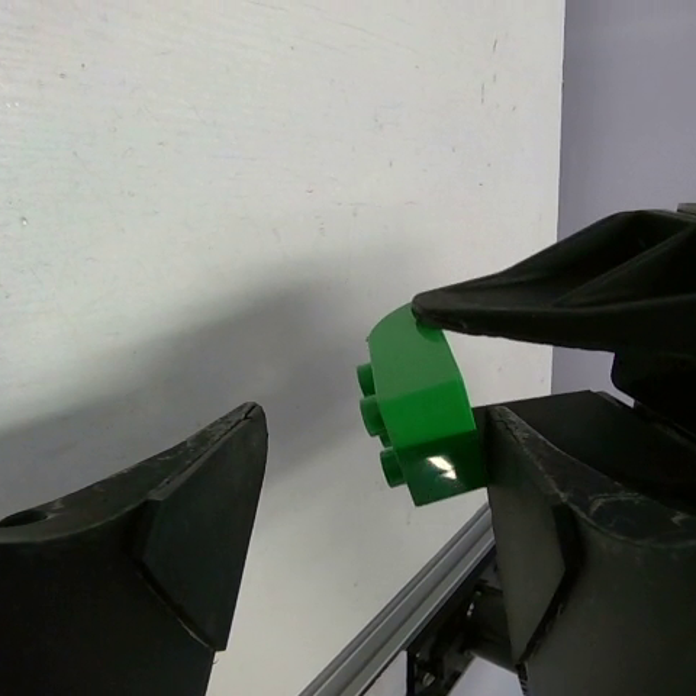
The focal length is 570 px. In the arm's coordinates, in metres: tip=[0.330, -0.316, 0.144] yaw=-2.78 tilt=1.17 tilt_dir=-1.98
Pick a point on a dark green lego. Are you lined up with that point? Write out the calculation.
Dark green lego: at (415, 406)
Going straight down, the gripper lands at: (95, 368)
Error right in the image ≈ -0.018 m (measured in the arm's xy plane; from this camera angle, the point appears right of the landing spot)
Error up in the image ≈ 0.010 m (measured in the arm's xy plane; from this camera angle, the point appears below the landing spot)
Image right, in the arm's axes = (cos(yaw), sin(yaw)) = (cos(-2.78), sin(-2.78)) = (-0.935, -0.354)
Image up, in the arm's axes = (-sin(yaw), cos(yaw)) = (0.354, -0.935)
Move = error right · image right + error up · image up = -0.018 · (-0.935, -0.354) + 0.010 · (0.354, -0.935) = (0.020, -0.003) m
New position = tip + move = (0.330, -0.316) + (0.020, -0.003) = (0.350, -0.319) m
Length of the move = √(0.020² + (-0.003)²) = 0.02022 m
Lined up (within 0.02 m)? 0.02022 ≥ 0.02, so no
